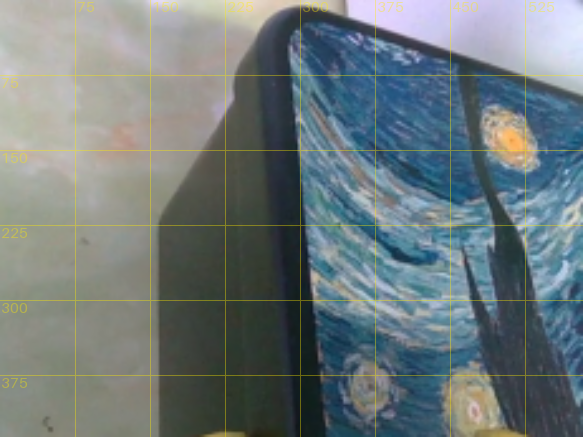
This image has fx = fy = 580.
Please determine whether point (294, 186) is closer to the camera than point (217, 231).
Yes.
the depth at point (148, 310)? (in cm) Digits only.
16.3
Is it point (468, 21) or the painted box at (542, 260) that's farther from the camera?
point (468, 21)
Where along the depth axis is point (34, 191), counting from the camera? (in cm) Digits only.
16.3
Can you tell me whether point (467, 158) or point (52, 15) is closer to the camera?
point (467, 158)
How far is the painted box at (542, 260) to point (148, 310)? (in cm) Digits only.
10.4
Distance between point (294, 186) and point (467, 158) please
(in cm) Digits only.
4.2
